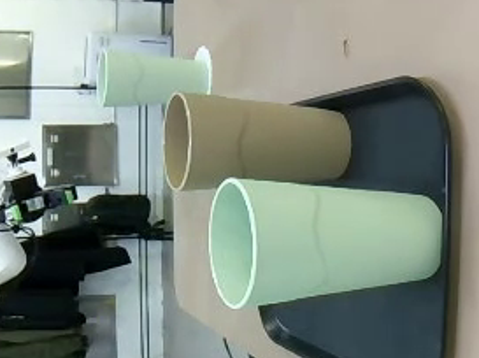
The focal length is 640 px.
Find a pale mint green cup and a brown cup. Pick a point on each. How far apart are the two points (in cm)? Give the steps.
Pale mint green cup: at (285, 239), depth ≈ 39.2 cm
Brown cup: at (218, 137), depth ≈ 50.8 cm
Offset across the image ≈ 10.1 cm
Depth offset = 50.8 - 39.2 = 11.6 cm
Total distance = sqrt(offset across the image^2 + depth offset^2) = sqrt(10.1^2 + 11.6^2) = 15.4 cm
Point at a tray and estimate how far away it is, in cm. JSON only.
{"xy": [378, 339], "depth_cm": 54.8}
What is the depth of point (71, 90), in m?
4.078
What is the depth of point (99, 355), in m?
4.352
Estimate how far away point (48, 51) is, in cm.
397.5
